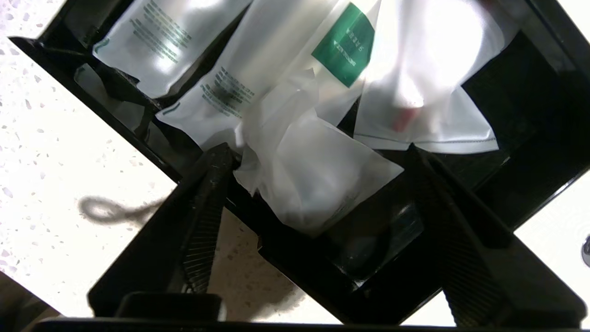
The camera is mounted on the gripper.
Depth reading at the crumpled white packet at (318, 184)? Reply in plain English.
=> The depth is 13cm.
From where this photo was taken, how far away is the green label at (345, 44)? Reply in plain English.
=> Its depth is about 14cm.
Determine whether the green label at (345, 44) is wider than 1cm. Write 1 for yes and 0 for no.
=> 1
